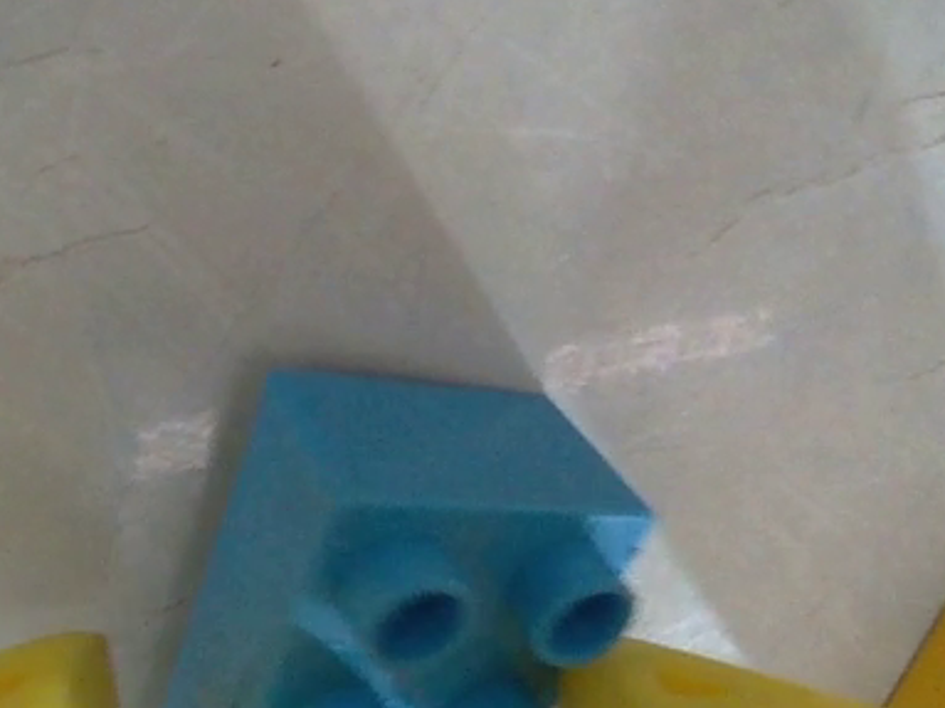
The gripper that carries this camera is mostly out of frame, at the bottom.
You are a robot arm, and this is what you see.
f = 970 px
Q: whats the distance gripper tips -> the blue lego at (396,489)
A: Looks like 3 cm.
